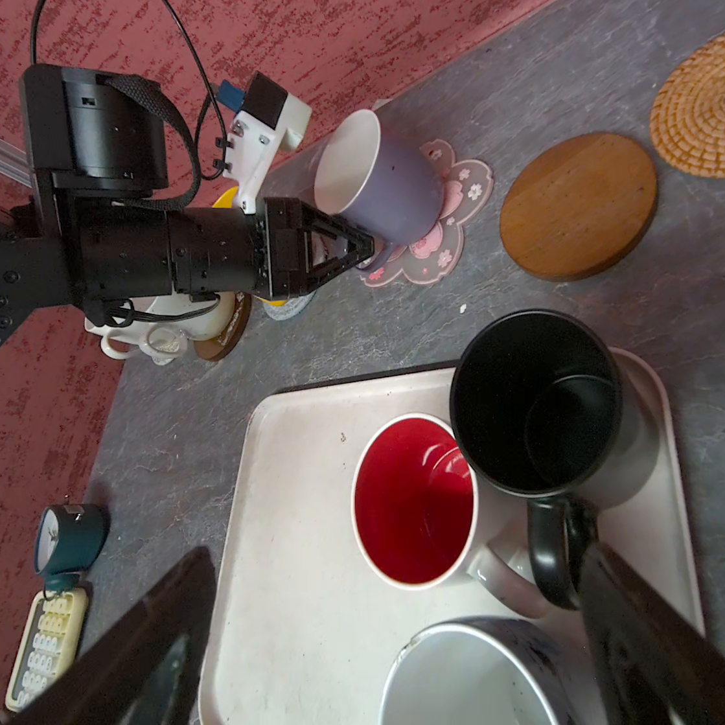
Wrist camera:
How long does the lavender mug at column 384, row 177 measure from end to end?
=> approximately 120 millimetres
What's the actual width across the lavender mug at column 384, row 177?
=> approximately 77 millimetres
Could you check which is nearer to the camera, the black mug at column 534, row 405 or the pink flower coaster?
=> the black mug
I'd like to know the distance between the pink flower coaster at column 457, row 218 and the beige tray at column 303, row 621.
=> approximately 343 millimetres
